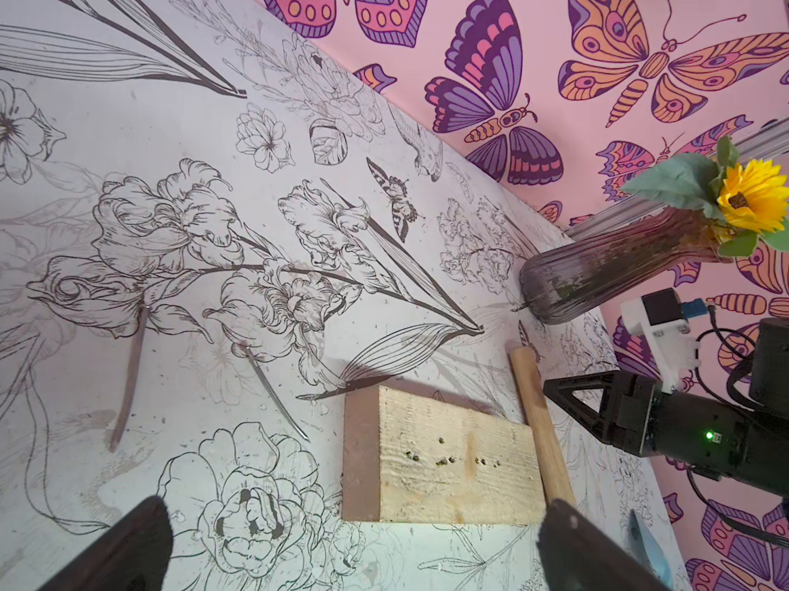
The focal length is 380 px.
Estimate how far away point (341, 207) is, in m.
0.365
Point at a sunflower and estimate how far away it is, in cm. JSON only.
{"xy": [754, 204], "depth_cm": 36.9}
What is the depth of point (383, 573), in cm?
26.1
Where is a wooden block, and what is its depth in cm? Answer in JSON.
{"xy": [407, 433], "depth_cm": 26.4}
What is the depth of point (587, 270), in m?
0.512
